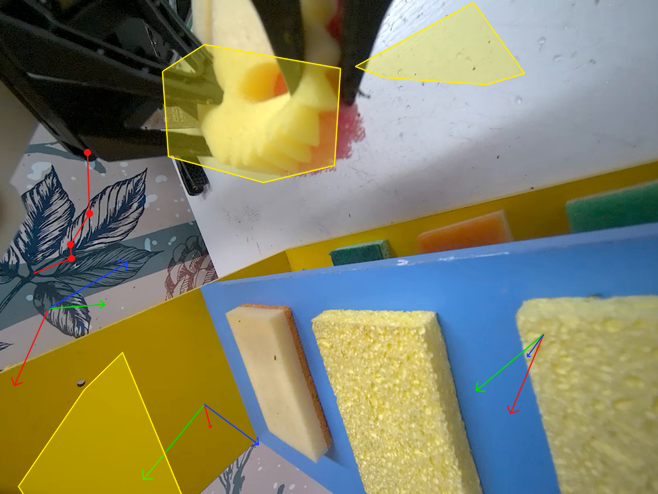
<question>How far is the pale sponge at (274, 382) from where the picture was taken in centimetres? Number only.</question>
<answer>22.0</answer>
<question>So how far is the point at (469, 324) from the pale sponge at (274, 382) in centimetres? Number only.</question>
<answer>16.1</answer>
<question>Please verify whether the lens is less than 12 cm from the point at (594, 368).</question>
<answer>Yep.</answer>
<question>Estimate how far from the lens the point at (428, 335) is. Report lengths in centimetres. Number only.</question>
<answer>12.0</answer>
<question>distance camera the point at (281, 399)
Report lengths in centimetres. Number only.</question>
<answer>22.0</answer>
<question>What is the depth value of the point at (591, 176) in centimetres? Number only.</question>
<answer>18.6</answer>
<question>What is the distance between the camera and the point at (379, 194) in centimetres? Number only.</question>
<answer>29.9</answer>
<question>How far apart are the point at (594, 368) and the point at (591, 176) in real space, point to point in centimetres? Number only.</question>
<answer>16.1</answer>
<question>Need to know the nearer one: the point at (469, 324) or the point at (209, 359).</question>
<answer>point at (469, 324)</answer>
